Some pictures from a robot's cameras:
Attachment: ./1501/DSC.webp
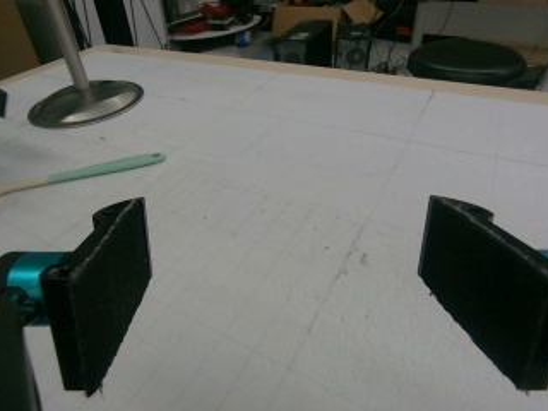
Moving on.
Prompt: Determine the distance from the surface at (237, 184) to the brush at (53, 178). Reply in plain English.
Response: Measured point to point, the surface at (237, 184) and the brush at (53, 178) are 17.1 cm apart.

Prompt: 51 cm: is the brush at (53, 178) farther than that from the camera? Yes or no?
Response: No

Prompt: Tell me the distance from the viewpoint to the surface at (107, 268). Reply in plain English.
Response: From where the picture was taken, the surface at (107, 268) is about 7.5 cm away.

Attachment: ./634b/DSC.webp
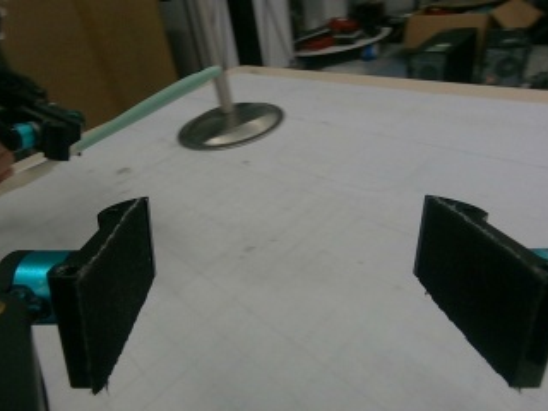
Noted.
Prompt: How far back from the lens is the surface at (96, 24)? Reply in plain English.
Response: Looking through the camera, the surface at (96, 24) is about 158.1 cm away.

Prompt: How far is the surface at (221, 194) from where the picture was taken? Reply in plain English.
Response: The distance from the camera to the surface at (221, 194) is 36.0 cm.

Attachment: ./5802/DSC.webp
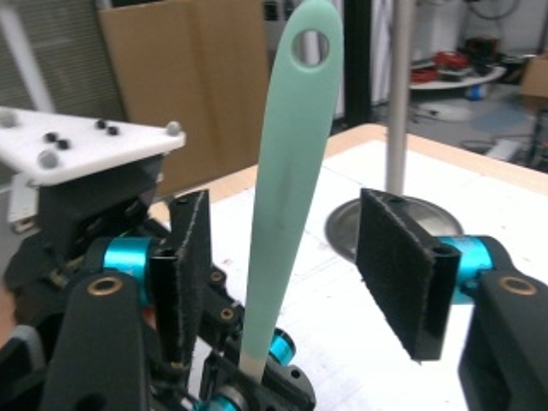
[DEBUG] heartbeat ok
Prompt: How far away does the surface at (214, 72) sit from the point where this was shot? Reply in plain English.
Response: Looking through the camera, the surface at (214, 72) is about 170.3 cm away.

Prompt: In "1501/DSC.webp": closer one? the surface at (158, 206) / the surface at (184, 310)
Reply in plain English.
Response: Comparing the surface at (158, 206) and the surface at (184, 310), the smaller distance from the camera belongs to the surface at (184, 310).

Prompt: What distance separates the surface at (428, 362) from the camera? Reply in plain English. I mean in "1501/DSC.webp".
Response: The z-distance from the camera to the surface at (428, 362) is 18.9 cm.

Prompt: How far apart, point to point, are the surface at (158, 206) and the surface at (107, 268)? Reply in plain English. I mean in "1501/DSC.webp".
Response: The Euclidean distance from the surface at (158, 206) to the surface at (107, 268) measures 22.6 cm.

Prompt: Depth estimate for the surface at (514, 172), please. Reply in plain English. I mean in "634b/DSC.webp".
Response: The distance between the lens and the surface at (514, 172) is 31.9 cm.

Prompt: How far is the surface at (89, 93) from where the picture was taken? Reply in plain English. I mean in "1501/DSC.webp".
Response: The photo places the surface at (89, 93) at a depth of 46.5 cm.

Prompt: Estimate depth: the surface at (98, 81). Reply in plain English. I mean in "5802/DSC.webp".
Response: The scene depth at the surface at (98, 81) is 222.3 cm.

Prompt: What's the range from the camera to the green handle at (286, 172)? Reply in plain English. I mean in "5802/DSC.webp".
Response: The distance between the lens and the green handle at (286, 172) is 8.4 cm.

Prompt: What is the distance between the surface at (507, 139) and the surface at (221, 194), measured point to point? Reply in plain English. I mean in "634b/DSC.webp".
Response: The Euclidean distance from the surface at (507, 139) to the surface at (221, 194) measures 27.3 cm.

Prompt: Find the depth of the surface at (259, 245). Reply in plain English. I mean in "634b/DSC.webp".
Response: The depth of the surface at (259, 245) is 29.0 cm.

